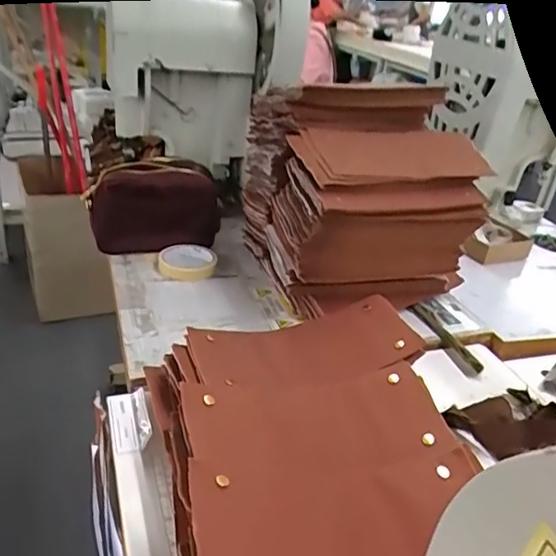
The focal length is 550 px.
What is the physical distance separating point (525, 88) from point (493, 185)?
0.275 m

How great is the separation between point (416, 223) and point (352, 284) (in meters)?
0.116

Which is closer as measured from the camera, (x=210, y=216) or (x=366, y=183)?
(x=366, y=183)

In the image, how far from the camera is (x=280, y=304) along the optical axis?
765 millimetres

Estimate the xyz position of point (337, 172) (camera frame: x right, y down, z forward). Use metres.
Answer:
(0.072, -0.128, 0.662)

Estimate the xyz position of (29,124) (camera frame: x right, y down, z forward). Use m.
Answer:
(-1.142, -0.704, 2.507)

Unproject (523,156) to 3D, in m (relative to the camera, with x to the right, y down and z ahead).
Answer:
(0.506, -0.250, 1.125)

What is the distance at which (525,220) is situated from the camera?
1156 millimetres

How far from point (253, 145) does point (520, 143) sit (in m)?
0.596

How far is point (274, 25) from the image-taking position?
34.14 inches

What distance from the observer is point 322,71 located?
1.805m

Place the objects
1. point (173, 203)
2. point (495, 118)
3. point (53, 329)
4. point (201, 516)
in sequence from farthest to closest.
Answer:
point (53, 329) > point (495, 118) > point (173, 203) > point (201, 516)

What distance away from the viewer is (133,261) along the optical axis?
840 mm

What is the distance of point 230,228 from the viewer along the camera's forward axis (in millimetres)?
963

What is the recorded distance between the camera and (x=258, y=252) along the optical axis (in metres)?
0.846

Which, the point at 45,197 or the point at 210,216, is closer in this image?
the point at 210,216

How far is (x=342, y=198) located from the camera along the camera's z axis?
2.150 ft

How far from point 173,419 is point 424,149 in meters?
0.482

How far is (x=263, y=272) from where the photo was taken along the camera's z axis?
0.828m

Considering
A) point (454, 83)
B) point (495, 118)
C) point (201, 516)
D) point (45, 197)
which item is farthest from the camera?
point (45, 197)

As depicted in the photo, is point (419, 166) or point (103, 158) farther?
point (103, 158)

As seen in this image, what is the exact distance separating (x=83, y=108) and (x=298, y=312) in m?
1.805

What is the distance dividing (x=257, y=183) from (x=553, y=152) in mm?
706
